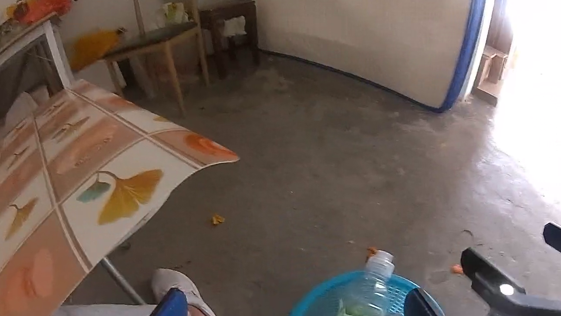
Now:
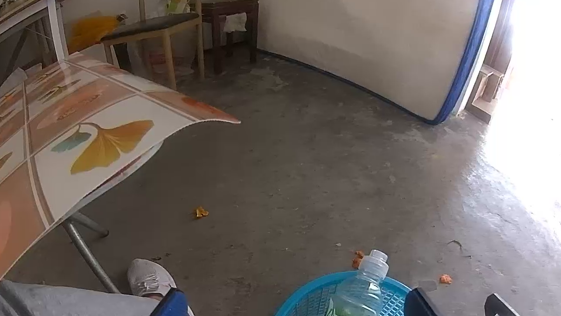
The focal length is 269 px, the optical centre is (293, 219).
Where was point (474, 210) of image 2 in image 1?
[485, 197]
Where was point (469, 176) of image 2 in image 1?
[479, 163]
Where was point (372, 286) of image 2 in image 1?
[378, 285]
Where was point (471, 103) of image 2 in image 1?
[477, 87]
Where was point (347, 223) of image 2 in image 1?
[359, 220]
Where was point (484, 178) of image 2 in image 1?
[494, 164]
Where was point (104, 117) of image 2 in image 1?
[118, 165]
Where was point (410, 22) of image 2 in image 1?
[407, 11]
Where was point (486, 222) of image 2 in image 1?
[497, 208]
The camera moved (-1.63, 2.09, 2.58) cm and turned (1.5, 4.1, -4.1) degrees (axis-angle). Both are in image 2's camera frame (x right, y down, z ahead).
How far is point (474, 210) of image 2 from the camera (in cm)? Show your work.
Same point in image 1: (485, 197)
Lens distortion: too large to triangulate
Depth ≈ 80.2 cm
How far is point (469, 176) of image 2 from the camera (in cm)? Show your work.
Same point in image 1: (479, 163)
Lens distortion: too large to triangulate
Depth ≈ 92.9 cm
